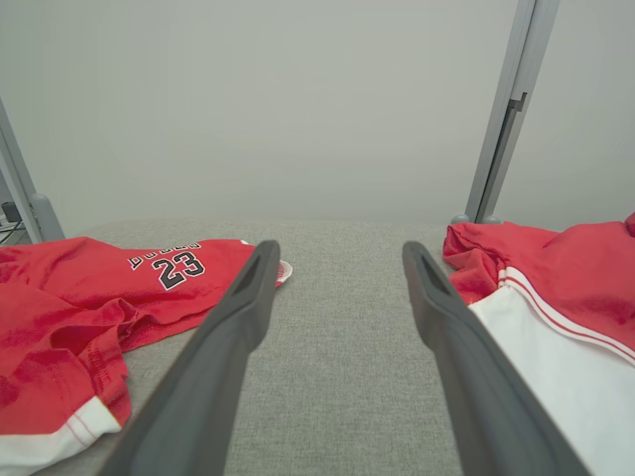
- Tell me the distance from the viewpoint to the spot at [283, 109]. Roughly is fine.
- 63 cm
- Tell me the distance from the viewpoint to the spot at [73, 450]. Roughly is fine.
- 17 cm
- Tell me the distance from the viewpoint to the spot at [383, 86]. Roughly is fine.
- 58 cm
- Tell me the distance from the viewpoint to the spot at [335, 385]. Roughly is fine.
- 21 cm
- Tell me the distance from the viewpoint to the spot at [540, 200]. Roughly is fine.
- 66 cm
- Tell me the distance from the viewpoint to the spot at [94, 404]. Roughly is fine.
- 19 cm
- Say the depth of the spot at [229, 30]. Roughly is fine.
- 57 cm
